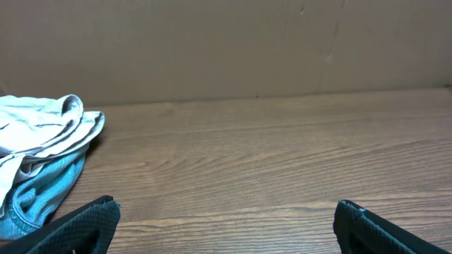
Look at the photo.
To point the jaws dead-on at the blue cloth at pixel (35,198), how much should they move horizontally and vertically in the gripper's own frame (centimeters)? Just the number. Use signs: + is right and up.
[-23.2, -12.7]
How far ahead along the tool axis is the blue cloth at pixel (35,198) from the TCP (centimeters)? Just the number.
13.8
